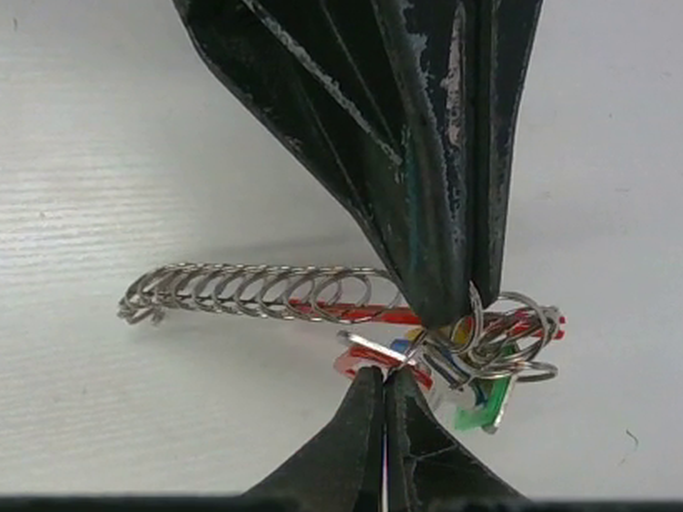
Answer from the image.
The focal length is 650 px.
point (312, 349) distance from point (240, 167) (metres) ... 0.081
point (600, 311) distance from point (37, 29) (metres) ... 0.272
point (160, 491) distance from point (513, 37) (metres) ... 0.217
distance camera to point (240, 167) (metres) ... 0.279
viewer distance to point (513, 37) (metres) ... 0.103
